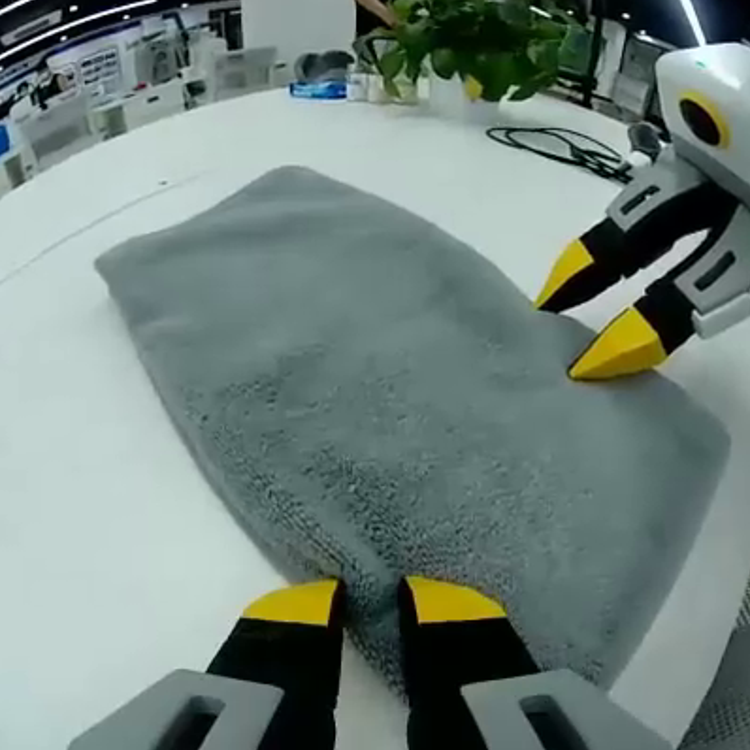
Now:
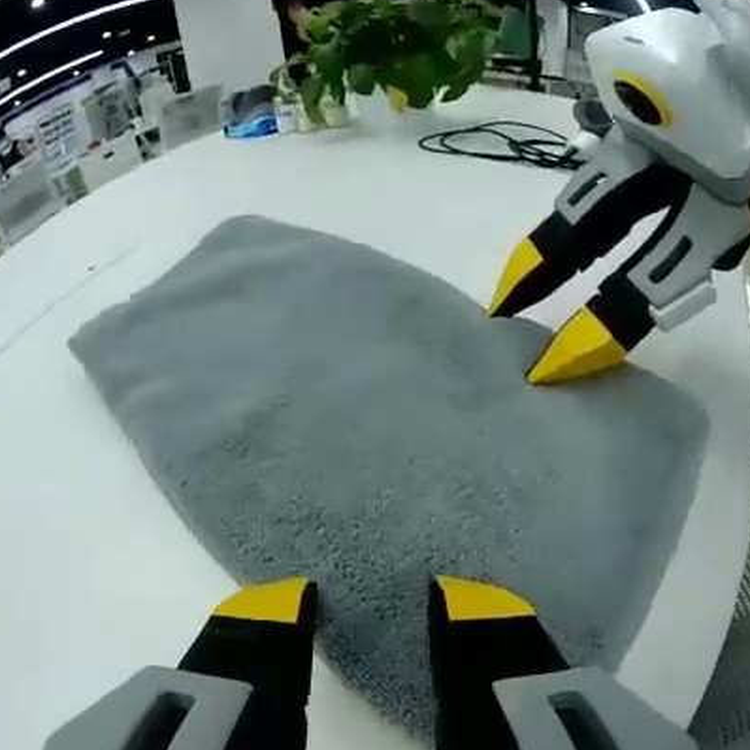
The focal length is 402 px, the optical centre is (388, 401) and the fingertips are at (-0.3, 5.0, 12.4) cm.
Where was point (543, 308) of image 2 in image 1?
[588, 309]
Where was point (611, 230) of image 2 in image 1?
[656, 244]
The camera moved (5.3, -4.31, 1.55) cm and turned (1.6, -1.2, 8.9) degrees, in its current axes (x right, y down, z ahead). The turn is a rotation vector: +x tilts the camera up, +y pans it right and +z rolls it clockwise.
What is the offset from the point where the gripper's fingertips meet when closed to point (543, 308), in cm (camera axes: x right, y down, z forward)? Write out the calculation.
Same point in image 1: (588, 309)
Lens distortion: too large to triangulate
Estimated depth ≈ 23.9 cm
Right of the camera ≈ 10.0 cm
Down from the camera ≈ -6.0 cm
From the fingertips = (right, down, depth) − fingertips = (10.0, -6.0, 23.9) − (-0.3, 5.0, 12.4) = (10.3, -11.0, 11.5) cm
Would the fingertips close on that exact spot? no
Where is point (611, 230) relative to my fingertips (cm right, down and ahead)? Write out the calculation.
Same point in image 1: (656, 244)
Lens distortion: too large to triangulate
Estimated depth ≈ 17.2 cm
Right of the camera ≈ 11.7 cm
Down from the camera ≈ -9.0 cm
From the fingertips = (right, down, depth) − fingertips = (11.7, -9.0, 17.2) − (-0.3, 5.0, 12.4) = (12.0, -14.0, 4.8) cm
Would the fingertips close on that exact spot? no
